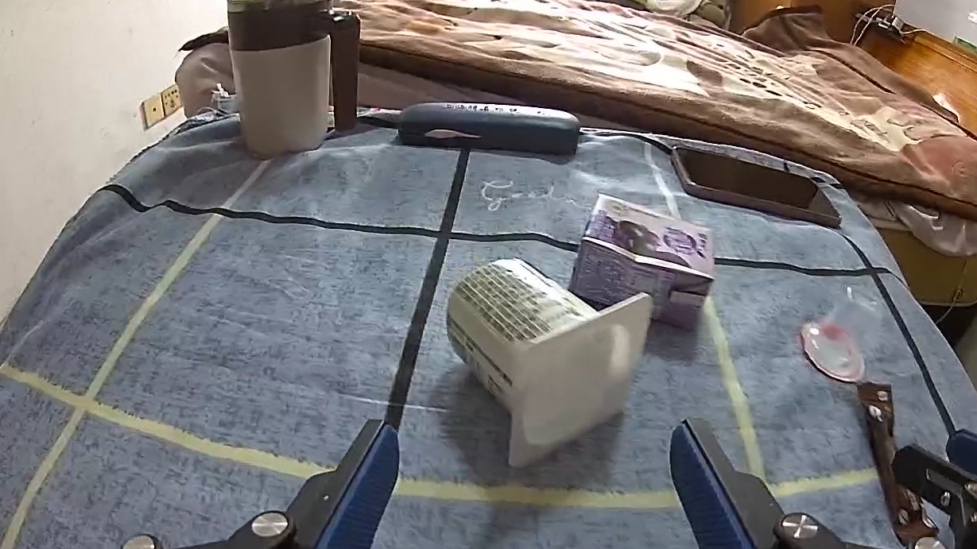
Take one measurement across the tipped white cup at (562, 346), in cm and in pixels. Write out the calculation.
Actual size ≈ 7.4 cm
Endpoints: (520, 260), (601, 423)
Size in the image = √((601 - 520)² + (423 - 260)²) = 182 px
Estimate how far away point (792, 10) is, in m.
1.67
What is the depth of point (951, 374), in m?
0.23
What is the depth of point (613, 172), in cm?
37.4
